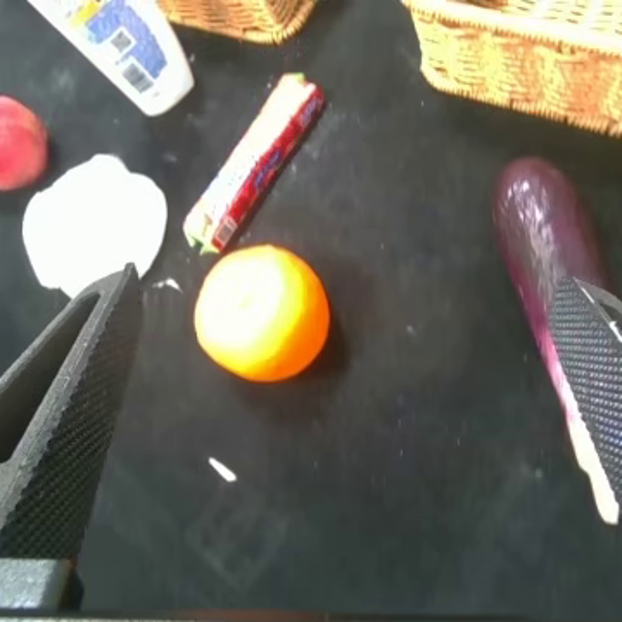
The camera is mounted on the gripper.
Q: The orange: how wide?
A: 74 mm
Q: From the camera, how far is the white bottle at (118, 28)?
A: 374 mm
